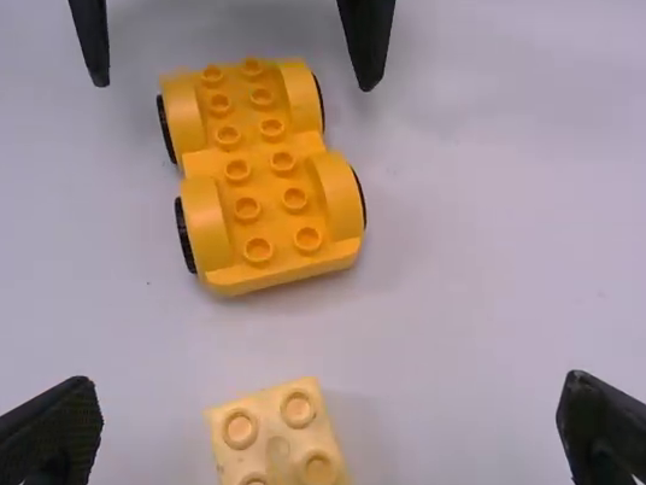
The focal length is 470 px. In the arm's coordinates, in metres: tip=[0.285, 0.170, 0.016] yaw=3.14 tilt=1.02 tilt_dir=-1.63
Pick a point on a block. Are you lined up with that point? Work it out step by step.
Block: at (276, 450)
Going straight down, the gripper lands at: (316, 430)
Error right in the picture ≈ -0.010 m
Error up in the picture ≈ -0.005 m
Picture right, in the arm's axes = (cos(yaw), sin(yaw)) = (cos(3.14), sin(3.14)) = (-1.000, 0.002)
Picture up, in the arm's axes = (-sin(yaw), cos(yaw)) = (-0.002, -1.000)
Move = error right × picture right + error up × picture up = -0.010 × (-1.000, 0.002) + (-0.005) × (-0.002, -1.000) = (0.010, 0.005) m
Target = tip + move = (0.285, 0.170) + (0.010, 0.005) = (0.295, 0.175) m
Length of the move = √(0.010² + 0.005²) = 0.011 m
Lined up (within 0.02 m)? 0.011 < 0.02, so yes
